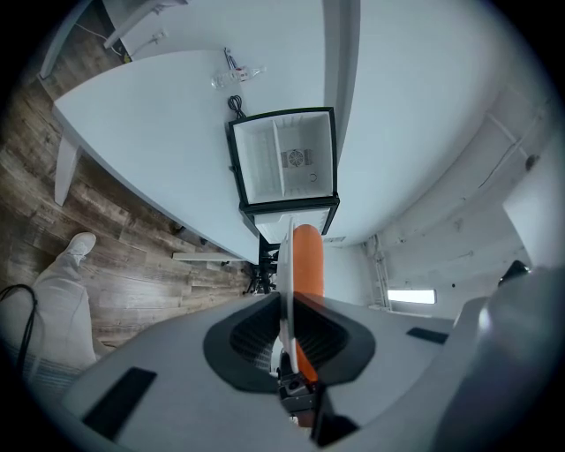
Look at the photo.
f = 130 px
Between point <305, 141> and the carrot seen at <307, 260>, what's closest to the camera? carrot seen at <307, 260>
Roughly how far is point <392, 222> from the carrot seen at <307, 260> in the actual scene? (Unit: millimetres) 2988
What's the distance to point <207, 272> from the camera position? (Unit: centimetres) 121.6
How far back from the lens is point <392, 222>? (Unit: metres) 2.239
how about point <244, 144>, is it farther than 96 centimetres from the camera no
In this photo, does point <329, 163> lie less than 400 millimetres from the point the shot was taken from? no
